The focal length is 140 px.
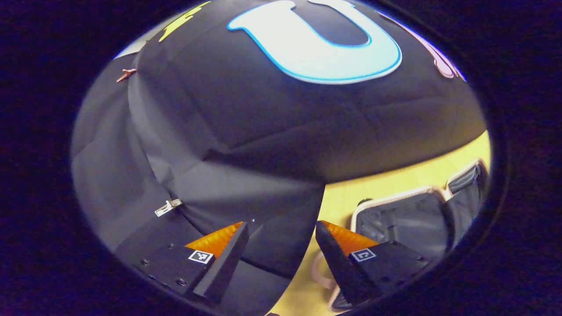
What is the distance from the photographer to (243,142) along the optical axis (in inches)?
13.25

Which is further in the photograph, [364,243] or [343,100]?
[343,100]

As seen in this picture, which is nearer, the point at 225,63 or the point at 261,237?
the point at 225,63

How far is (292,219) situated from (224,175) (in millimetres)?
289

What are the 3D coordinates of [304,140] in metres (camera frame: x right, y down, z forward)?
(0.054, -0.052, 0.308)

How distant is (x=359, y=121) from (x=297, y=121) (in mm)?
131

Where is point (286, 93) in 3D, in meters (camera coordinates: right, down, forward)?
(0.011, -0.140, 0.231)

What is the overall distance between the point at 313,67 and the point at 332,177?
1.152 ft

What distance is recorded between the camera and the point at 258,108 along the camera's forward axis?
0.26m

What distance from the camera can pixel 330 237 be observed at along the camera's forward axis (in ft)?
0.33

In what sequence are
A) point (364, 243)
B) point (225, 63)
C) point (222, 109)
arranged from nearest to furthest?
point (364, 243) → point (225, 63) → point (222, 109)

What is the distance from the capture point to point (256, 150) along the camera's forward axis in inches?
13.76

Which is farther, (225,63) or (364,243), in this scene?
(225,63)

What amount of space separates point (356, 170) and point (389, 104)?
23.3cm

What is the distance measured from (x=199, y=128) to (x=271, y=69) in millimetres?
260

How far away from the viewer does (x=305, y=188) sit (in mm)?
462

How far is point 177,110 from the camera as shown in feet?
0.98

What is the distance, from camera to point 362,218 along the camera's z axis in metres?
0.24

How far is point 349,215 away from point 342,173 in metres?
0.14

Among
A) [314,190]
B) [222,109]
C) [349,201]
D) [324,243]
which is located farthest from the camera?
[314,190]

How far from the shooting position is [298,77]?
0.20 metres

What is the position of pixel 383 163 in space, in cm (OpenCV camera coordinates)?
(29.3, 1.1, 32.2)

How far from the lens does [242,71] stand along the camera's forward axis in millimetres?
209
